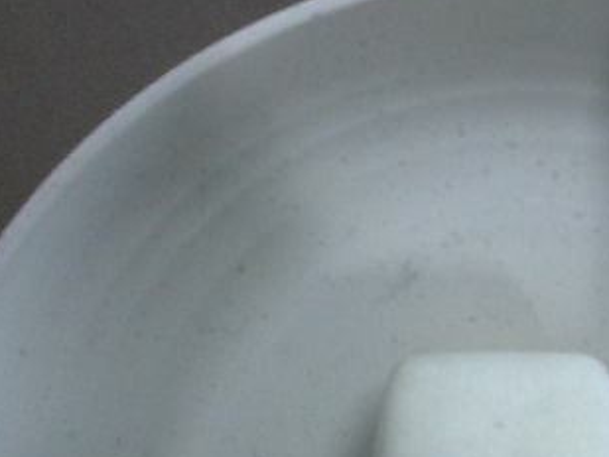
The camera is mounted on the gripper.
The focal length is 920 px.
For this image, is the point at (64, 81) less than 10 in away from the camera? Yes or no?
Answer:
Yes
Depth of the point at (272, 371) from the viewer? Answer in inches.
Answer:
Approximately 7.1 in
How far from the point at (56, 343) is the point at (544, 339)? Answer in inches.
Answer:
Approximately 3.5 in
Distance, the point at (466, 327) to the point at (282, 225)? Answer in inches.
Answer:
Approximately 1.6 in
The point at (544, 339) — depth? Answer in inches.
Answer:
Approximately 6.8 in
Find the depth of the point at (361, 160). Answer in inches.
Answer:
Approximately 6.8 in
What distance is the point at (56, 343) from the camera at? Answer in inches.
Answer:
Approximately 6.7 in
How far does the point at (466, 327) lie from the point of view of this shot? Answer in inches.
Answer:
Approximately 6.9 in
